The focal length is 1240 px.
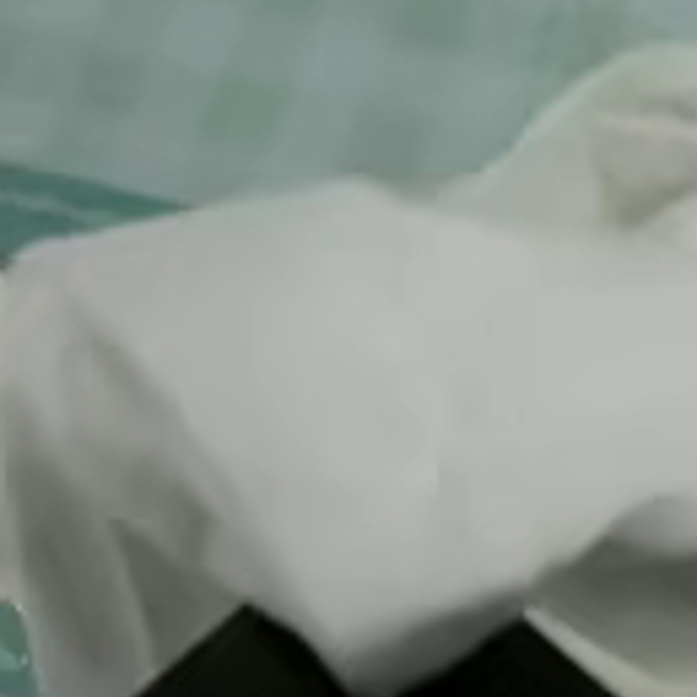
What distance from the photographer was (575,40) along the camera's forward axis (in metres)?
0.636

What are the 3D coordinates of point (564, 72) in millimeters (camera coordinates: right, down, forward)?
(111, -142, 632)

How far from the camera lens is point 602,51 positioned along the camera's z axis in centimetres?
63.2

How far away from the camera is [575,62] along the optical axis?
63.3 cm

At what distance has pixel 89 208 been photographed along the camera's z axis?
0.652 metres

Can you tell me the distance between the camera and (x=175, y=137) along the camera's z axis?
0.656 m

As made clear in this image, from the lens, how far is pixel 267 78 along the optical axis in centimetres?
65.7

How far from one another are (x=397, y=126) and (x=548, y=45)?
0.089 meters

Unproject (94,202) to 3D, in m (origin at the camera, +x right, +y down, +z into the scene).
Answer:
(-0.134, -0.077, 0.652)

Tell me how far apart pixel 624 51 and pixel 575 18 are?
31 millimetres

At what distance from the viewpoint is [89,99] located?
670 millimetres

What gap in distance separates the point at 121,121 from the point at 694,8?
305mm

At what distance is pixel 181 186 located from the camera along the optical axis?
0.648 metres

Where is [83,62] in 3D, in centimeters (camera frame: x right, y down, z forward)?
(-14.5, -15.7, 67.7)

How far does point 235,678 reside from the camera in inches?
5.44

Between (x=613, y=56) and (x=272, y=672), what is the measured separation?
0.544m
